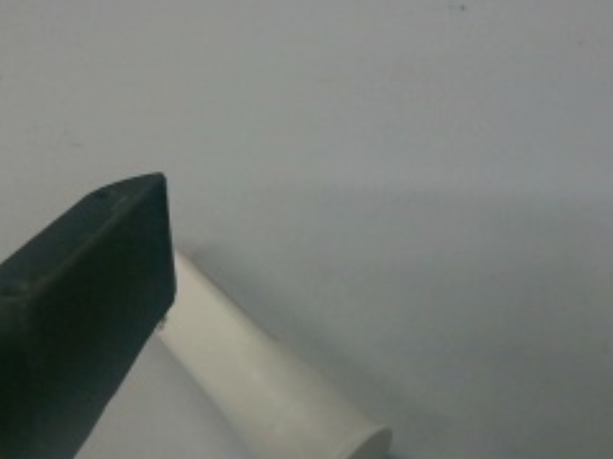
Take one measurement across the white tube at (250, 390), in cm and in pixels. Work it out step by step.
True size ≈ 2.2 cm
Edges: (226, 419), (287, 349)
Size in pixels = √((287 − 226)² + (419 − 349)²) = 93 px
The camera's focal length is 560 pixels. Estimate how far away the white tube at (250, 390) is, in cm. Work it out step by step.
Depth = focal length × true size ÷ size in pixels = 560 × 2.2 ÷ 93 = 13.2 cm
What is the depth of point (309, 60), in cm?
22.5
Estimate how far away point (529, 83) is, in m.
0.195
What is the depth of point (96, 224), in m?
0.076
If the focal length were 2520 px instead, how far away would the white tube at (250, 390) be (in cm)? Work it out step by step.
Depth = focal length × true size ÷ size in pixels = 2520 × 2.2 ÷ 93 = 59.6 cm
